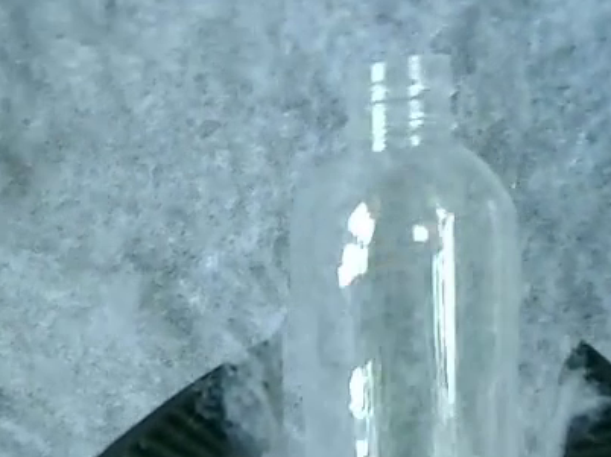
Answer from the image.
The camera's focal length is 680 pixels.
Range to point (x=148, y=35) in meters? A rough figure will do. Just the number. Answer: 0.15
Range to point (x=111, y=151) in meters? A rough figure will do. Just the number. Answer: 0.16
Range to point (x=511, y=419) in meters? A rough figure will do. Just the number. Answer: 0.15
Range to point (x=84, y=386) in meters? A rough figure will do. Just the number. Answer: 0.17
